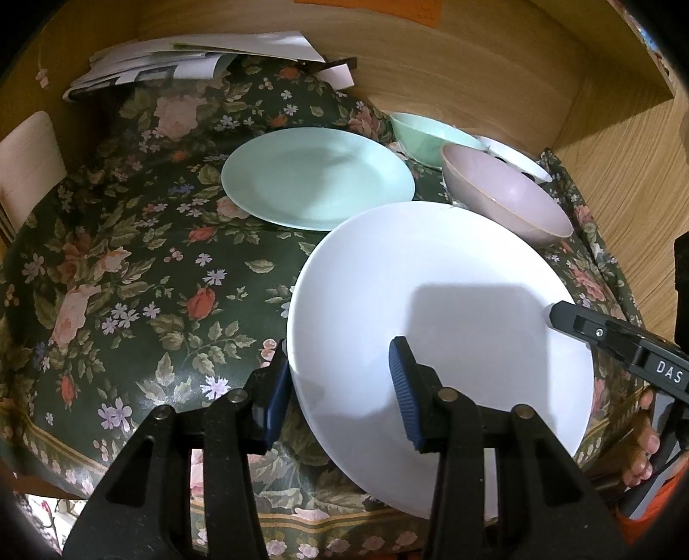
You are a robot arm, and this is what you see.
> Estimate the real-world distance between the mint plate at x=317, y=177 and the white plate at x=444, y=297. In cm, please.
Roughly 16.9 cm.
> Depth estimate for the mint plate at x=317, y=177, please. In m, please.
Roughly 0.248 m.
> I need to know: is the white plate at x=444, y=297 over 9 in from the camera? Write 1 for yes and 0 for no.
0
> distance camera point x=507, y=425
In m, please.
Roughly 0.062 m.
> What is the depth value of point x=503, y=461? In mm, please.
Roughly 54 mm.
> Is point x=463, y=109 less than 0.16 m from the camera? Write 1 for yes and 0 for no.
0
